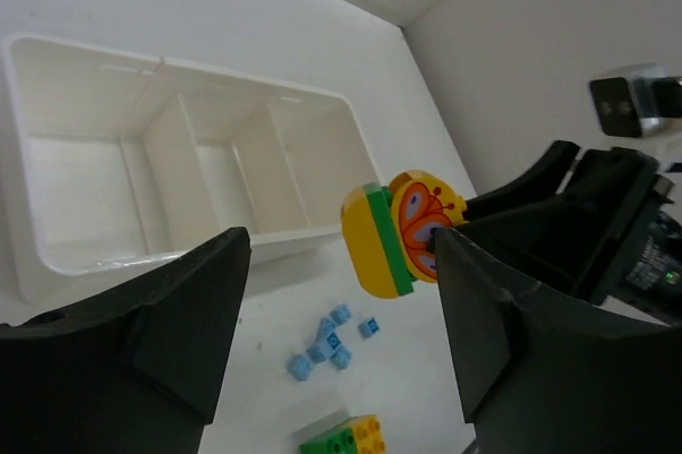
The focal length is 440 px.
Prompt: Forward gap along the tool axis between gripper tips and the white three-compartment tray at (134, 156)? Use cm. Roughly is fine. Leave out the unit.
Response: 16

Prompt: left or right of the gripper, the white three-compartment tray?
Response: left

